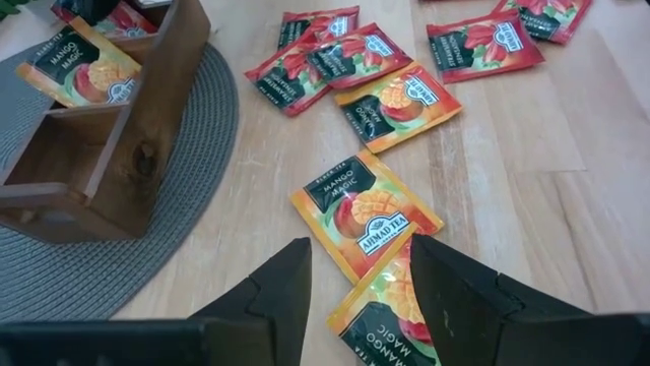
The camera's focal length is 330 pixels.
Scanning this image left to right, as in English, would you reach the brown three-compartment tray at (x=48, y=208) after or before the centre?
before
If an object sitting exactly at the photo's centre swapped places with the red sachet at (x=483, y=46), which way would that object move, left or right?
right
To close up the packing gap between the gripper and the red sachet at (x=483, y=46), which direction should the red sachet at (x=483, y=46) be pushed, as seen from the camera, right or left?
left
